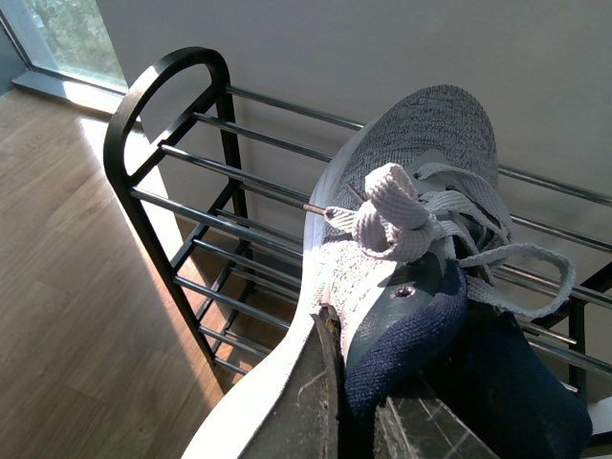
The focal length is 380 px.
- the spot at pixel (455, 291) z distance from camera (millimeters): 79
- viewer distance to the spot at pixel (103, 68) (millimeters): 1069
- measured depth of the spot at pixel (461, 54) (millimeters): 316
- farther from lens, the spot at pixel (216, 355) or the spot at pixel (335, 305): spot at pixel (216, 355)
- camera proximity the spot at pixel (359, 398) vs the spot at pixel (33, 203): spot at pixel (359, 398)
- d(the spot at pixel (461, 54), the spot at pixel (103, 68)) (millimeters): 1077
